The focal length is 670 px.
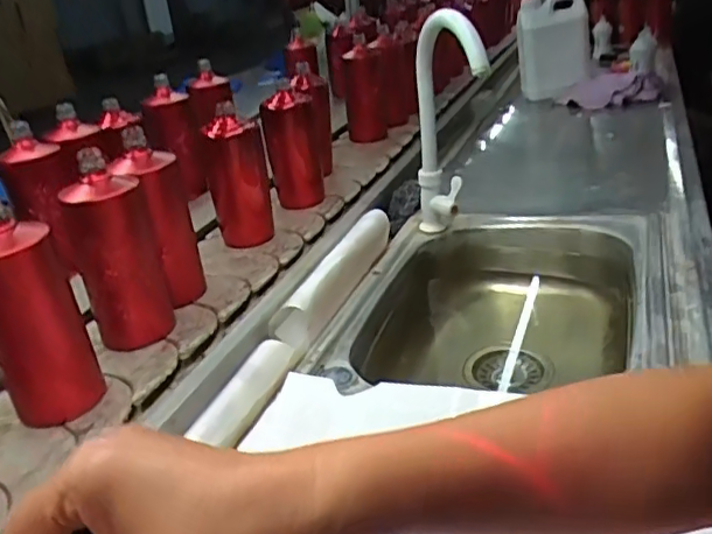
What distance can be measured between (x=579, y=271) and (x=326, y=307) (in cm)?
38.9

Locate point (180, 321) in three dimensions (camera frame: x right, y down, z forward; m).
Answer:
(-0.206, 0.064, 0.783)

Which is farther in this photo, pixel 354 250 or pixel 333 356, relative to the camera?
pixel 354 250

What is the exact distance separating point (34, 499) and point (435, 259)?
0.77 metres

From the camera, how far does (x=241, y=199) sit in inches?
38.59

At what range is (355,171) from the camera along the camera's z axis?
1.21 meters

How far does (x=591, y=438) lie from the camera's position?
1.025 feet

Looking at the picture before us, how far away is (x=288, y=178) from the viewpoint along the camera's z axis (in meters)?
1.09

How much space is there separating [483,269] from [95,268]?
55.4 cm

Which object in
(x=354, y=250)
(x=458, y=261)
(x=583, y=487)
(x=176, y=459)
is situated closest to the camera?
(x=176, y=459)

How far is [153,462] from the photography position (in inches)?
9.83

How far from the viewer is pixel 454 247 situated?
984mm

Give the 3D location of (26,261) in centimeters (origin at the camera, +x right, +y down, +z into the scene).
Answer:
(-28.9, -0.5, 58.7)

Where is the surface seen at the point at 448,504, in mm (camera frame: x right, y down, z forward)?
(40, 102, 287)

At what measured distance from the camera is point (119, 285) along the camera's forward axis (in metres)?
0.70

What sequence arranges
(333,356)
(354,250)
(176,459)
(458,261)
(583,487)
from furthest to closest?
(458,261), (354,250), (333,356), (583,487), (176,459)

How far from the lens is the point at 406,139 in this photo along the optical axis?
1.52m

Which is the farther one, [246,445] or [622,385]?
[246,445]

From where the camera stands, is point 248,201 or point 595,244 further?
point 248,201

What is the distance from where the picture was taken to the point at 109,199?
26.31 inches

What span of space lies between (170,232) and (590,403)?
57.4 cm

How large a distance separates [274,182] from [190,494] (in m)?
0.90

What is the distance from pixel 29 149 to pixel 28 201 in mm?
70
